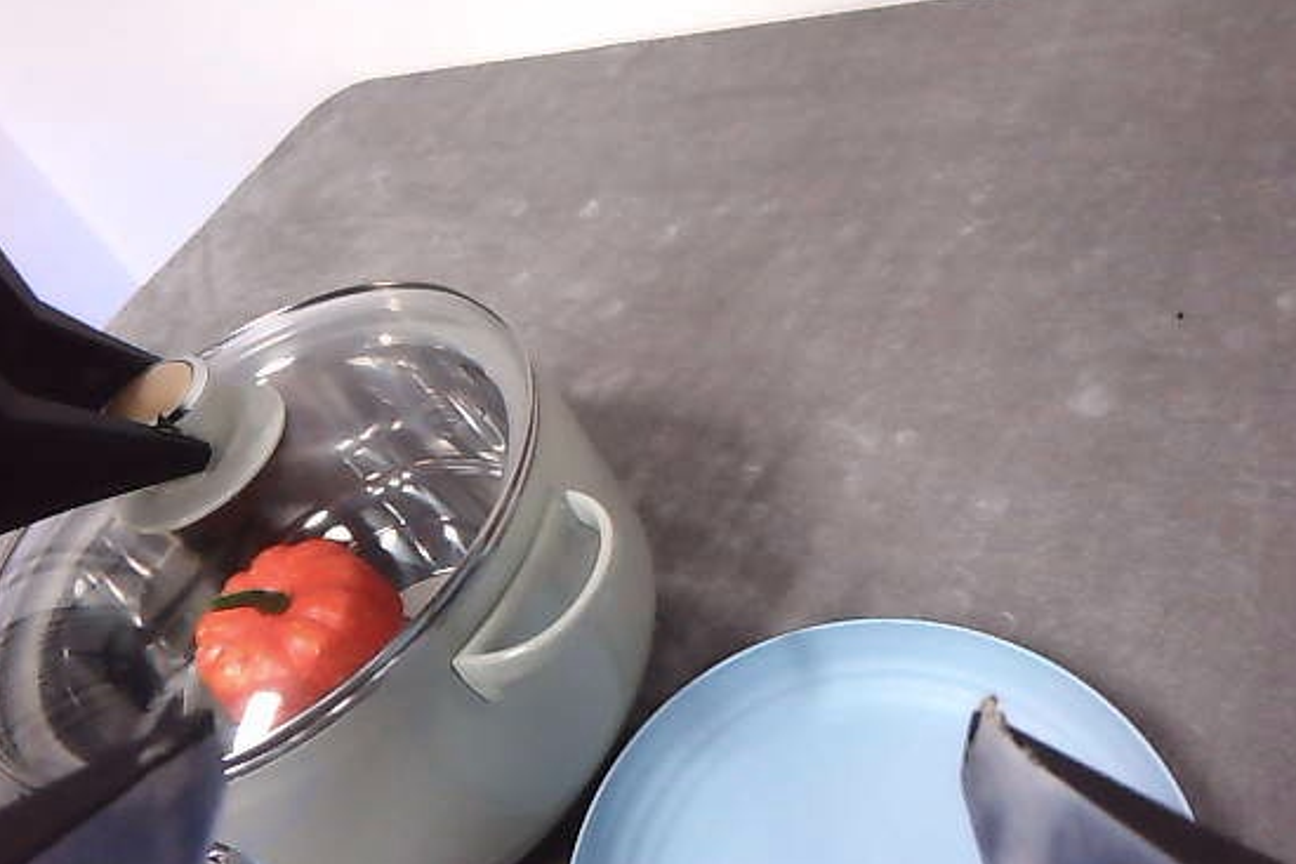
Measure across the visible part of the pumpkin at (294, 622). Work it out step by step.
Physical size ≈ 7.6 cm
Endpoints: (210, 692), (369, 562)
Size in the image = sqrt((369 - 210)^2 + (692 - 562)^2) = 205 px
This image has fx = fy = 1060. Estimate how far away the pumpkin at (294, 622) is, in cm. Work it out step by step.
Distance from the camera = focal length * physical size / size in the image = 1060 * 7.6 / 205 = 39.3 cm
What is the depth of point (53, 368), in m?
0.375
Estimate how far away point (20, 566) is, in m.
0.429
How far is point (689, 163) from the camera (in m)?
0.668
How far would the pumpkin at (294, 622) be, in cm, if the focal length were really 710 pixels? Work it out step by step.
Distance from the camera = focal length * physical size / size in the image = 710 * 7.6 / 205 = 26.3 cm
